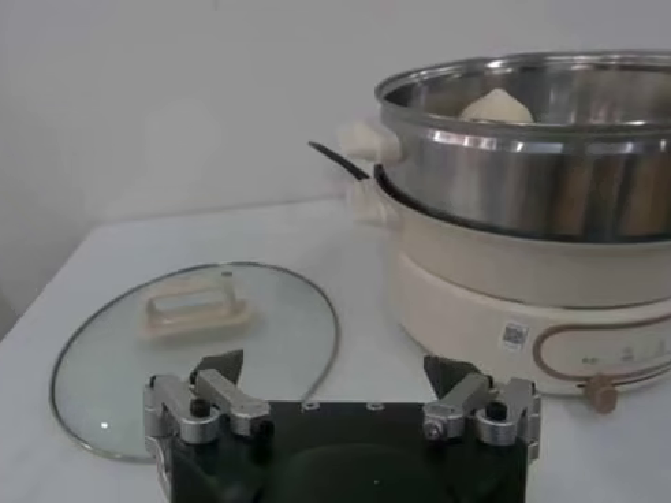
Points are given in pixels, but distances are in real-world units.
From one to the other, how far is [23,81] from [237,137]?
298 millimetres

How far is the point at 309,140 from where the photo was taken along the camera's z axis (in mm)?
672

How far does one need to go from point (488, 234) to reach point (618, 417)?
0.601 ft

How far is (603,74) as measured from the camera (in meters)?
0.45

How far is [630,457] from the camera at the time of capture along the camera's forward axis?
1.070ft

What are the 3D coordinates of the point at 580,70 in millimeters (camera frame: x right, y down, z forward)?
(245, -181, 462)

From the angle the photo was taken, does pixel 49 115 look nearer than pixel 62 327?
No

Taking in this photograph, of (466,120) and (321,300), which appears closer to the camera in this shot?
(466,120)

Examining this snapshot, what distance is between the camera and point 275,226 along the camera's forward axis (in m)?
0.65

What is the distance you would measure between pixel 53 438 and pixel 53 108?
1.536 ft

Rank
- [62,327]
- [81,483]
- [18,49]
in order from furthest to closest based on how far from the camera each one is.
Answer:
[18,49]
[62,327]
[81,483]

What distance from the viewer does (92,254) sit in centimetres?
62.5

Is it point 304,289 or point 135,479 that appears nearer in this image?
point 135,479

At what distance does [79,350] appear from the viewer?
445 mm

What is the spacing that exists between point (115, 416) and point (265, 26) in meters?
0.50

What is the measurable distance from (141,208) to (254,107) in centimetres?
24.4

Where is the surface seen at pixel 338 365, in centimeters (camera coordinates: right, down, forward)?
(0.2, 10.5, 41.6)

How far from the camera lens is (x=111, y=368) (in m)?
0.42

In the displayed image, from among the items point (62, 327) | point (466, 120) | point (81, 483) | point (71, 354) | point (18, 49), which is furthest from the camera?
point (18, 49)

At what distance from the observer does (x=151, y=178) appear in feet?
2.22

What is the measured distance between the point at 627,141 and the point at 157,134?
58.5 centimetres

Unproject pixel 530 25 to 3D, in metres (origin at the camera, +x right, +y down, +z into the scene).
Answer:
(0.268, -0.311, 0.630)

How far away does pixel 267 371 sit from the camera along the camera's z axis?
1.339ft
